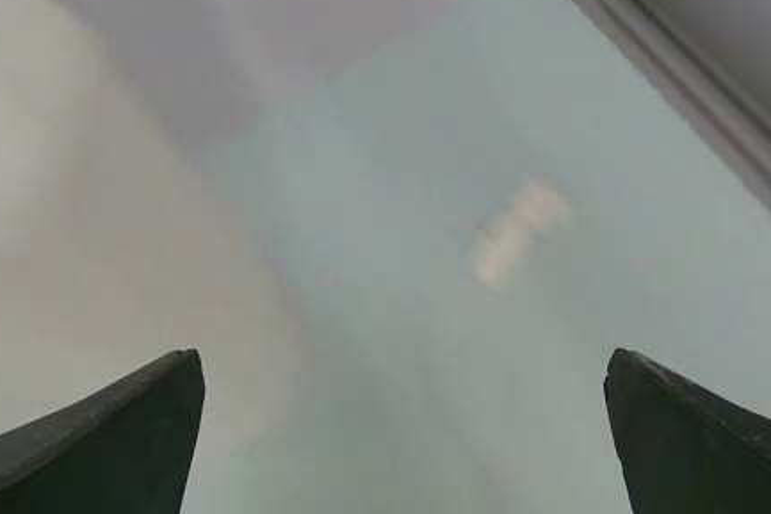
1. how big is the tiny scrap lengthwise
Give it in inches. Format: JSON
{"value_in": 3.4}
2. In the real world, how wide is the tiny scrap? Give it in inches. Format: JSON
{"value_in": 1.5}
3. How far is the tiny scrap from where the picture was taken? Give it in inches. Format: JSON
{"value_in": 19.8}
